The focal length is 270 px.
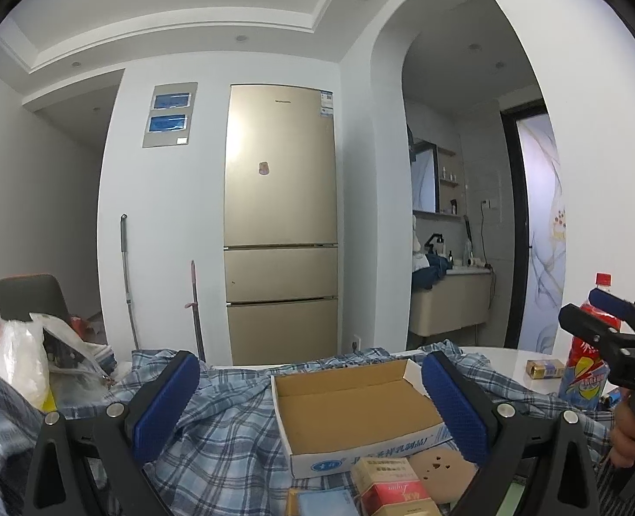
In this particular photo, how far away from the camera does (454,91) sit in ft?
5.738

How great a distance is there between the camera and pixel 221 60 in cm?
147.7

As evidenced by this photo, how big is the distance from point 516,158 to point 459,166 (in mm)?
589

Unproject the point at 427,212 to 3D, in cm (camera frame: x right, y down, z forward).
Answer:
(86.3, -36.4, 196.1)

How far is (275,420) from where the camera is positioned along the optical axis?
1.039 feet

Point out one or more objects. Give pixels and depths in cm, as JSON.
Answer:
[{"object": "rumpled plaid shirt", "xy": [224, 438], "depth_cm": 26.1}, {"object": "white table", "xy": [511, 364], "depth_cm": 42.9}]

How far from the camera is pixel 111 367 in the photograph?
38.1 centimetres

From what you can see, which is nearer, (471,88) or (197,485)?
(197,485)

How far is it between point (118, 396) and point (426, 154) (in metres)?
2.426

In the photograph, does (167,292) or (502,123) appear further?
(502,123)

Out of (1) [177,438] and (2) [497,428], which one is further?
(1) [177,438]

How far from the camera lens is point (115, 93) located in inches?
54.36

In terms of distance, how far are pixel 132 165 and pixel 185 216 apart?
545mm

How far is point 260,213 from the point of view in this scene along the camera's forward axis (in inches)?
45.07

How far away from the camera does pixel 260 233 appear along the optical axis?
1148 millimetres

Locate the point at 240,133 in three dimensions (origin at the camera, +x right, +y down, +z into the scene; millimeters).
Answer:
(-346, -573, 1095)

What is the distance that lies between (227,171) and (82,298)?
278.5 cm

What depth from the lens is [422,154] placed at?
2074mm
